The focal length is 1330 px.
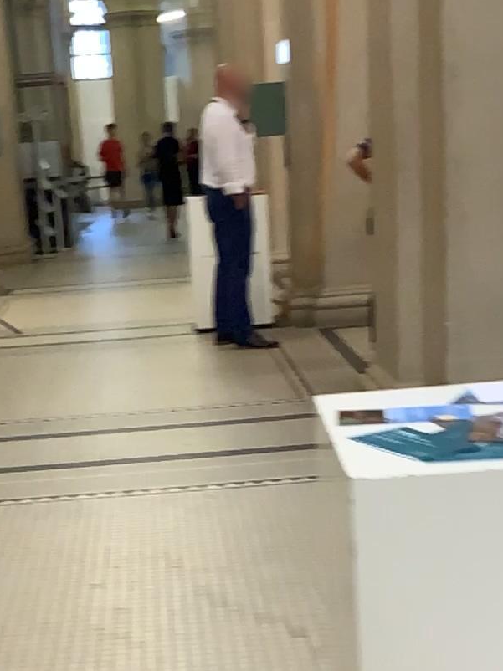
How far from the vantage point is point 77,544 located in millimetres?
4821

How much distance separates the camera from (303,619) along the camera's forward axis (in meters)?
3.99

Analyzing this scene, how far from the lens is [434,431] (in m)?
1.95

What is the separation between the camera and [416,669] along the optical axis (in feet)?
5.79

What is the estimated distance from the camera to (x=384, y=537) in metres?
1.74
